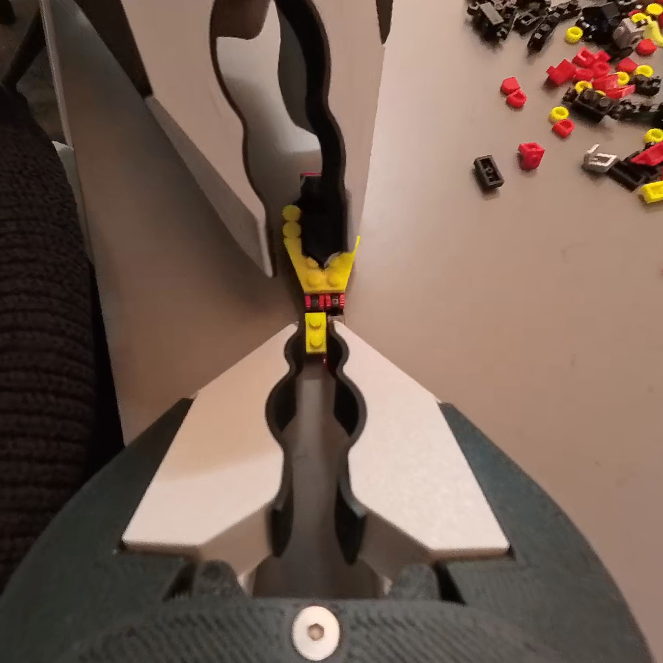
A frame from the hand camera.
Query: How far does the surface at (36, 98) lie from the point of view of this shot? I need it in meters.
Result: 1.109 meters.
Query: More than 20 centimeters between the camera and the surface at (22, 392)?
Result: no
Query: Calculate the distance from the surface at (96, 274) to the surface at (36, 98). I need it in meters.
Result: Around 1.325 meters.
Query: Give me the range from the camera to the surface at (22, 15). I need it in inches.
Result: It's roughly 48.4 inches from the lens.
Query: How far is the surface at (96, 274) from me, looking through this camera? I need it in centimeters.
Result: 17.0 centimeters.
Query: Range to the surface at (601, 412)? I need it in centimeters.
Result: Looks like 15.6 centimeters.
